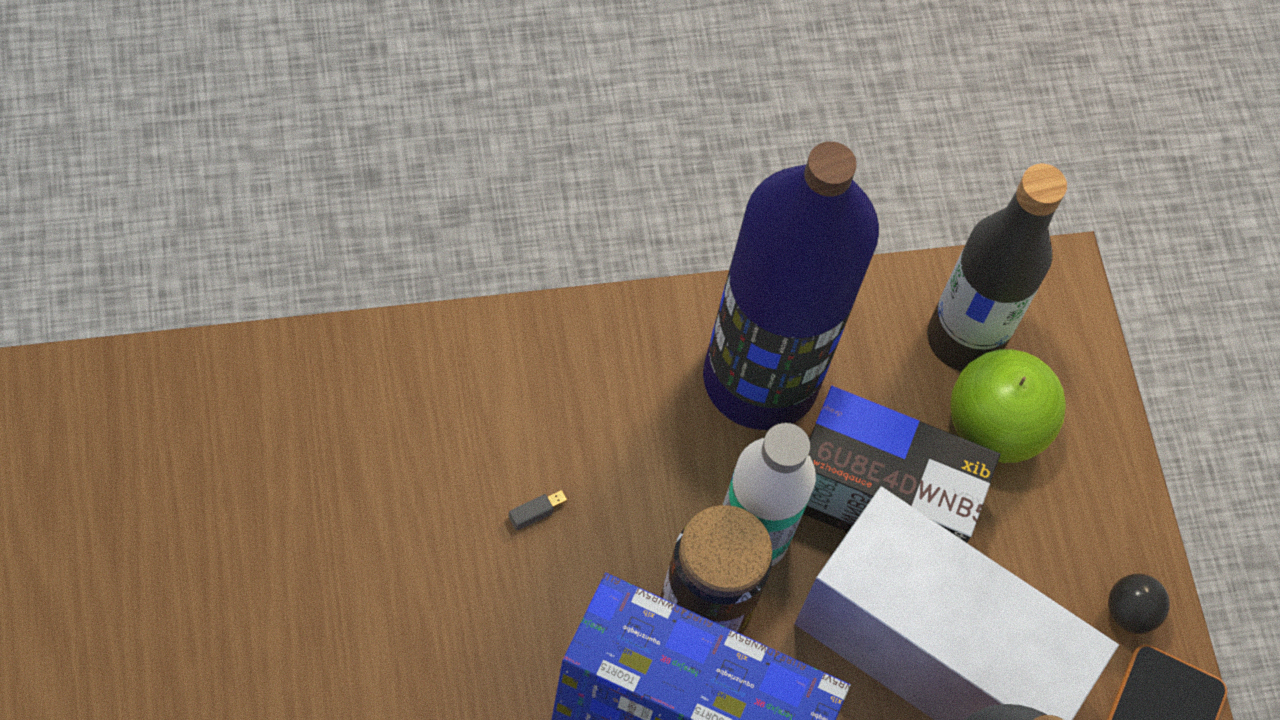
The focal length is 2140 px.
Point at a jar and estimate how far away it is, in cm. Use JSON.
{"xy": [720, 566], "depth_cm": 139.6}
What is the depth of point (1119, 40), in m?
2.502
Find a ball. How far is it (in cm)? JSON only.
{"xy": [1138, 603], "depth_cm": 149.9}
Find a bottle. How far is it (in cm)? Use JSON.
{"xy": [790, 289], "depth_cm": 137.6}
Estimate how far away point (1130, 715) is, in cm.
149.7
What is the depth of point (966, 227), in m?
2.375
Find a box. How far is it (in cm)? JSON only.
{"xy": [947, 621], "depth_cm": 142.0}
